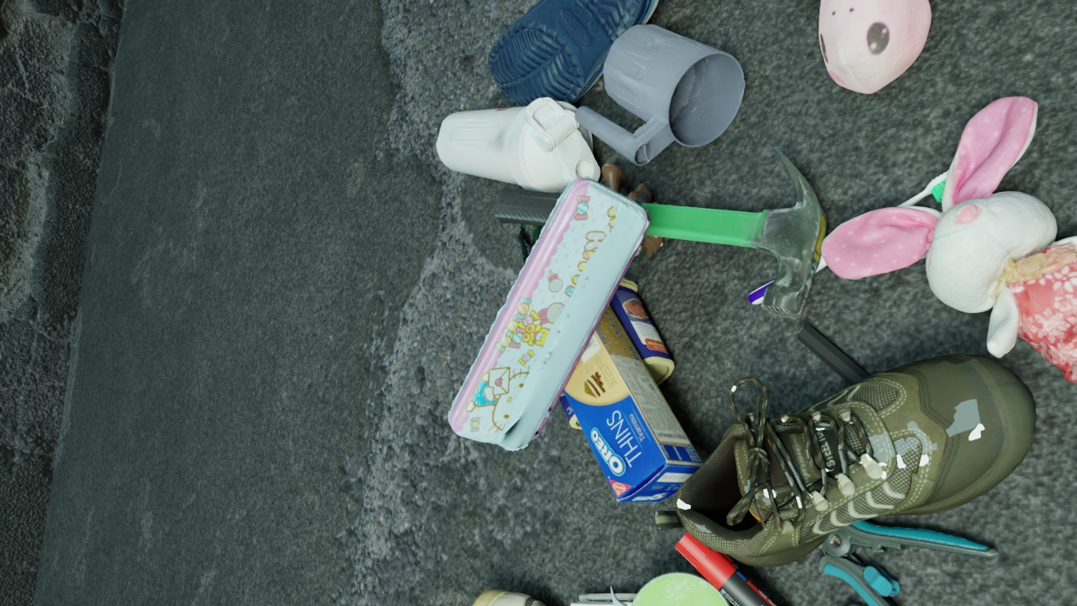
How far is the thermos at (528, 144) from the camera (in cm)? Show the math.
Edge pixels: (440, 160), (591, 135)
True span across the view ≈ 16.6 cm
Span in the image = sqrt((591 - 440)^2 + (160 - 135)^2) = 153 px
Focal length ≈ 770 px
Distance = focal length * true span / span in the image = 770 * 16.6 / 153 = 83.5 cm
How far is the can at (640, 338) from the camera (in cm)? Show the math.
Edge pixels: (635, 282), (571, 427)
True span across the view ≈ 14.5 cm
Span in the image = sqrt((635 - 571)^2 + (427 - 282)^2) = 158 px
Distance = focal length * true span / span in the image = 770 * 14.5 / 158 = 70.7 cm
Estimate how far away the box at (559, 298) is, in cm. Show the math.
Edge pixels: (613, 192), (485, 443)
True span across the view ≈ 21.5 cm
Span in the image = sqrt((613 - 485)^2 + (443 - 192)^2) = 282 px
Distance = focal length * true span / span in the image = 770 * 21.5 / 282 = 58.7 cm
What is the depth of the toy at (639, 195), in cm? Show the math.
Edge pixels: (606, 163), (658, 250)
True span across the view ≈ 9.5 cm
Span in the image = sqrt((658 - 606)^2 + (250 - 163)^2) = 101 px
Distance = focal length * true span / span in the image = 770 * 9.5 / 101 = 72.4 cm
